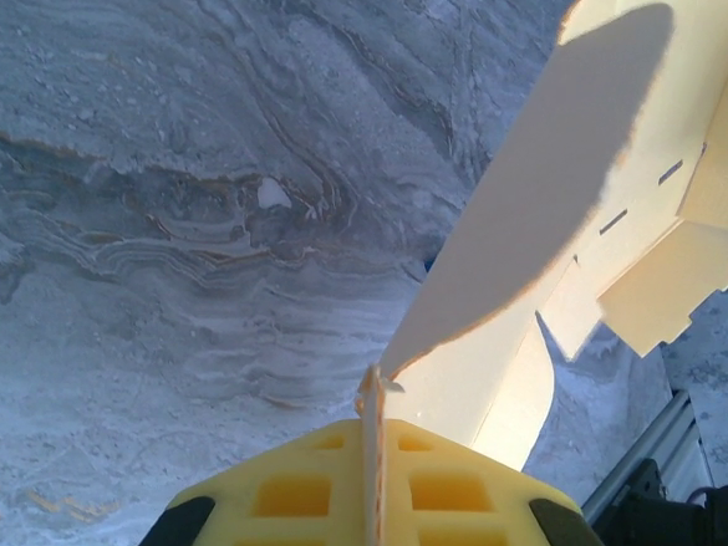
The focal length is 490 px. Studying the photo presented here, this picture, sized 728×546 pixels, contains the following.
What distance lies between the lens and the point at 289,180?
28.2 centimetres

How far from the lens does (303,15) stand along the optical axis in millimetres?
317

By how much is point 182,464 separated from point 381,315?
0.479 feet

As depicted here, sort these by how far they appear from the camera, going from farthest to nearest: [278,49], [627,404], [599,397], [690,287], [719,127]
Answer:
[627,404]
[599,397]
[278,49]
[690,287]
[719,127]

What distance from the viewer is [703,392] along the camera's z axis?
68.9 cm

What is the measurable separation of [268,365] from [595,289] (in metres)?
0.18

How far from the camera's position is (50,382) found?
183 mm

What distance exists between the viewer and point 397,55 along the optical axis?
38.1 centimetres

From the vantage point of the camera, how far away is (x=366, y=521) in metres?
0.06

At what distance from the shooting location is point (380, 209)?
1.085ft

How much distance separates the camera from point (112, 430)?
0.638 feet

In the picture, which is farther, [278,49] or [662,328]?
[278,49]

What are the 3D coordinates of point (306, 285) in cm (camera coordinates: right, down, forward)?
(-3.2, 0.7, 27.6)

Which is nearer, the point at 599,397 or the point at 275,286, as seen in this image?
the point at 275,286

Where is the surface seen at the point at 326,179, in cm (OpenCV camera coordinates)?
(-2.3, -5.8, 30.2)

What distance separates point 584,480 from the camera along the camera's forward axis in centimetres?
44.8

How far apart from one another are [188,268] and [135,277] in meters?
0.03

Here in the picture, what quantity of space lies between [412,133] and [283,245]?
0.16 meters

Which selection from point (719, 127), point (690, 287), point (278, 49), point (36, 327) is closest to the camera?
point (36, 327)

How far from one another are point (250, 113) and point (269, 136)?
16mm

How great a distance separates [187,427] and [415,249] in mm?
195

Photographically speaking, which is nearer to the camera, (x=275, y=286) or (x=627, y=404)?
(x=275, y=286)

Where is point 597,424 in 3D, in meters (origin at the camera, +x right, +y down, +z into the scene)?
(0.236, 0.153, 0.492)
